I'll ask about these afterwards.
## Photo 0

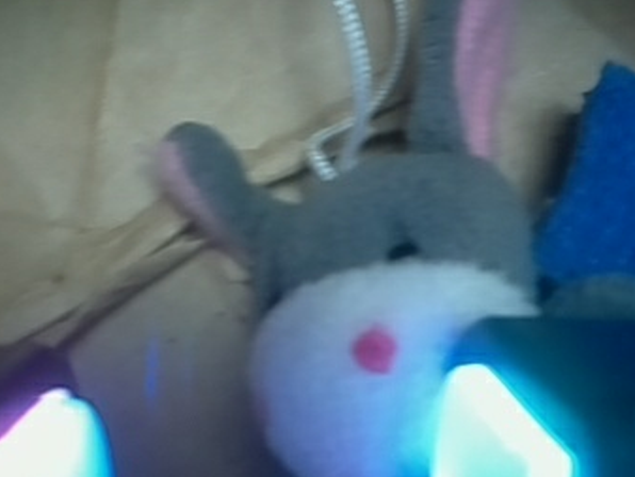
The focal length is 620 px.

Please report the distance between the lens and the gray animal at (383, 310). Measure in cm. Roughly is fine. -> 8
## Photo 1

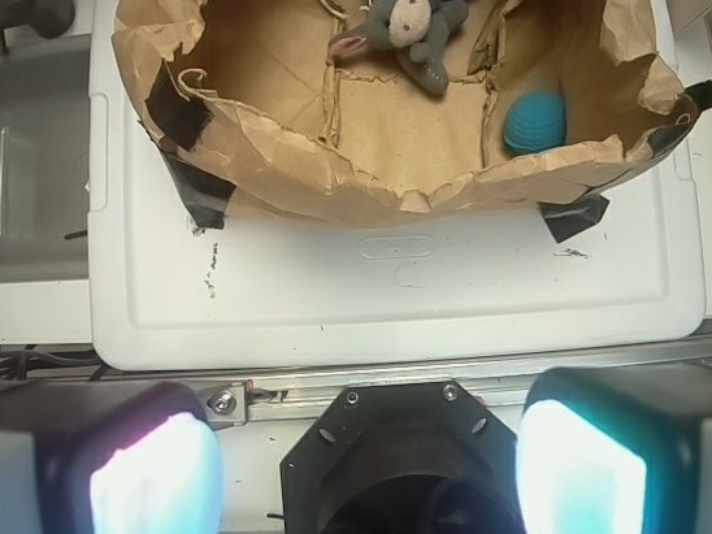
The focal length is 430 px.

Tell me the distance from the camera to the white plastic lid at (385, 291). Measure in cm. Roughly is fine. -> 28
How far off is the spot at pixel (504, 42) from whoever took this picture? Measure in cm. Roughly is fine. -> 27
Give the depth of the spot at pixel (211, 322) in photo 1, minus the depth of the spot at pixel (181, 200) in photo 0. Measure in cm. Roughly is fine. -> 19
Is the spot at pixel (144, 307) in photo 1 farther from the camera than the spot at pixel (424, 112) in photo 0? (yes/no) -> Yes.
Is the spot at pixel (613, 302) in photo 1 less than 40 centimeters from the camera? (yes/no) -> Yes.
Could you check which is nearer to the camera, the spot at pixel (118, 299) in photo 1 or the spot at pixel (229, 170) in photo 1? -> spot at pixel (229, 170) in photo 1
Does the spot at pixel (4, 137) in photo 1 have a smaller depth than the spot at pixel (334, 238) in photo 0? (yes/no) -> No.
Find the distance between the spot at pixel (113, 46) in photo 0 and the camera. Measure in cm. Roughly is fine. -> 10
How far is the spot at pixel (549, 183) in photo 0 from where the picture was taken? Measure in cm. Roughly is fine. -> 10
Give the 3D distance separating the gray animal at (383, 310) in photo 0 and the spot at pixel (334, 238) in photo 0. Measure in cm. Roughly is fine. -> 1
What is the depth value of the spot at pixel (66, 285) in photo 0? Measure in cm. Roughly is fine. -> 9
